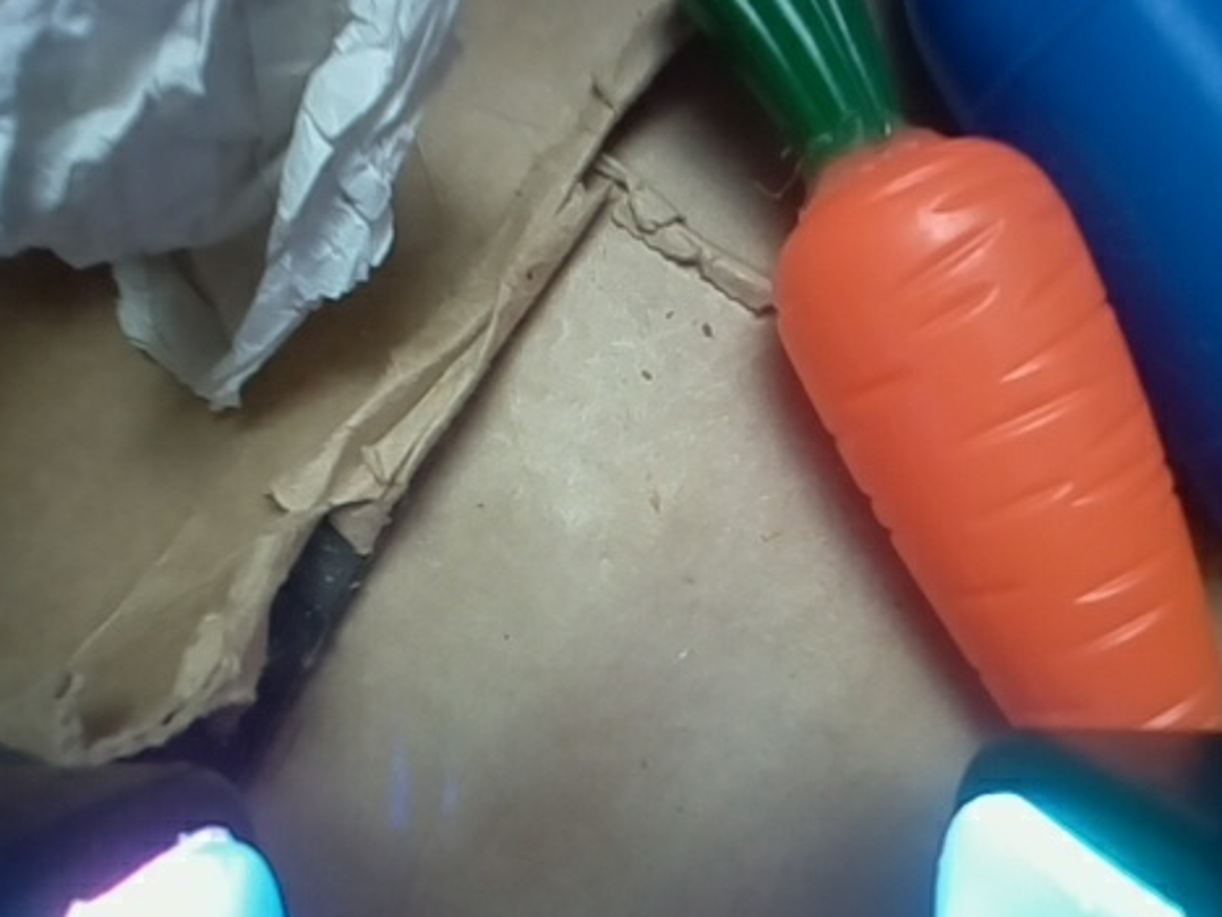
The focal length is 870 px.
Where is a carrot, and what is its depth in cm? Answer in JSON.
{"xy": [949, 330], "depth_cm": 7.6}
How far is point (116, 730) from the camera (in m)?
0.07
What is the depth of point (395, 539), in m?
0.10
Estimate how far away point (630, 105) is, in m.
0.10
